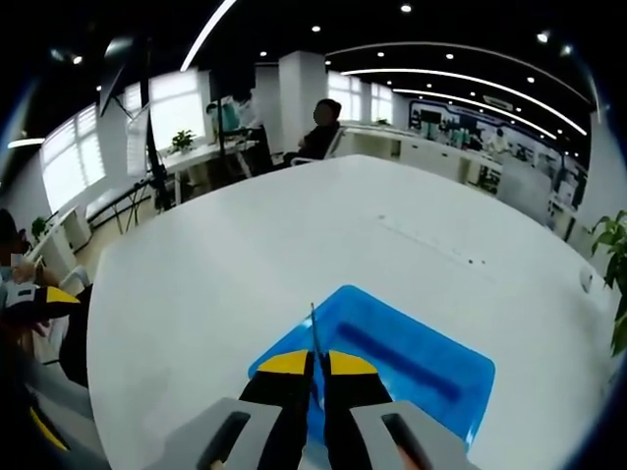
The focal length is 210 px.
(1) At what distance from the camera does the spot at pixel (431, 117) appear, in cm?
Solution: around 362.2 cm
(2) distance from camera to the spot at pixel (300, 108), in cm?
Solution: around 315.5 cm
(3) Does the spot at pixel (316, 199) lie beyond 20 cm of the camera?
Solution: yes
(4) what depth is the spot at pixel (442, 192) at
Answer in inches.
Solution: around 22.1 in
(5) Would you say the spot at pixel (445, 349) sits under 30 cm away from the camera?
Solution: yes
